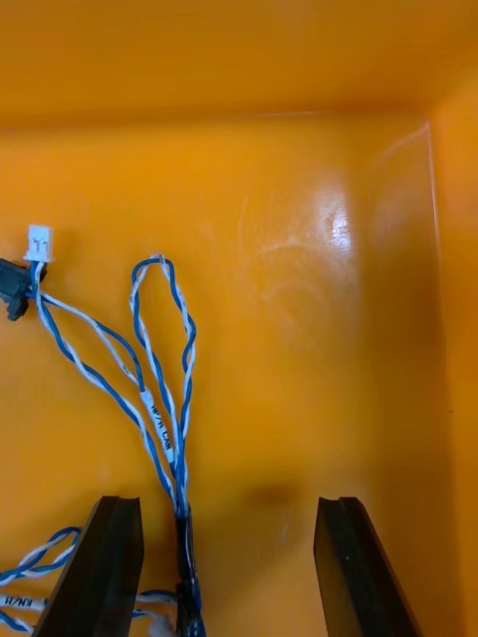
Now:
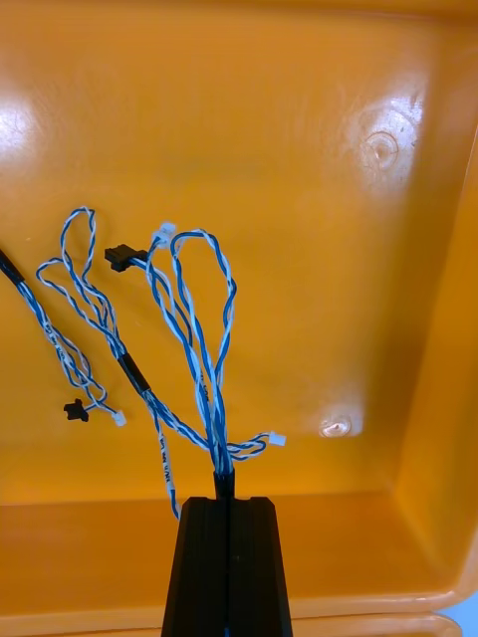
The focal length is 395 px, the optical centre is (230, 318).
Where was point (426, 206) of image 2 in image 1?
[401, 381]
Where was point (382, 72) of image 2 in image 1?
[272, 192]
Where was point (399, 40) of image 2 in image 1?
[287, 145]
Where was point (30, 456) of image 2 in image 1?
out of view
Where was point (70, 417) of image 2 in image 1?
out of view
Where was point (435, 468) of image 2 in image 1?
out of view
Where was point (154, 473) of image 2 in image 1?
out of view
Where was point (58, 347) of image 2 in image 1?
out of view
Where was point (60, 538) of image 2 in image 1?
out of view
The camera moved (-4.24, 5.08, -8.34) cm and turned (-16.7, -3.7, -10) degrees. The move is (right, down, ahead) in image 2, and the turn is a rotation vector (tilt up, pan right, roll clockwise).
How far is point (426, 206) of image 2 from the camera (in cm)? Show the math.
In image 1: (401, 381)
Lens distortion: small
Without the rotation = (401, 381) rotated by (16.7, 3.7, 10) degrees = (426, 297)
Disparity in y = 297 - 206 = 91 px
Pixels from centre = 297 - 318 = -21 px
Depth = (focal length * move down - pixels from centre * move ahead) / disparity = (395 * 5.08 - (-21) * (-8.34)) / 91 = (2006.6 - 175.14) / 91 = 1831.46 / 91 = 20.1 cm
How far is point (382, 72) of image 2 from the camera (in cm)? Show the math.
In image 1: (272, 192)
Lens distortion: small
Without the rotation = (272, 192) rotated by (16.7, 3.7, 10) degrees = (342, 60)
Disparity in x = 342 - 382 = -40 px
Pixels from centre = 342 - 230 = 112 px
Depth = (focal length * move right - pixels from centre * move ahead) / disparity = (395 * (-4.24) - 112 * (-8.34)) / (-40) = (-1674.8 - (-934.08)) / (-40) = -740.72 / (-40) = 18.5 cm
